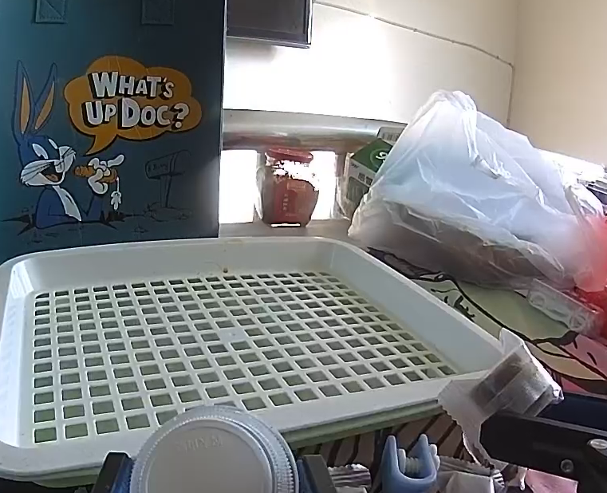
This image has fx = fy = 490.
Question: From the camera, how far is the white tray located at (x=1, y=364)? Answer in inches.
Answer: ~8.3 inches

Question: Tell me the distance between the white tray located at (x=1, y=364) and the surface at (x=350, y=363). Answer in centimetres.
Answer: ~20.8 centimetres

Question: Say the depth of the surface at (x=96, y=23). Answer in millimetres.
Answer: ~437 millimetres

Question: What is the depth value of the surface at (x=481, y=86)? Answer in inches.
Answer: ~93.7 inches

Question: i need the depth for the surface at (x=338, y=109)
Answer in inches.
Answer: ~77.8 inches

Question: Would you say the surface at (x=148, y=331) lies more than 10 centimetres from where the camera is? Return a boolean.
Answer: true

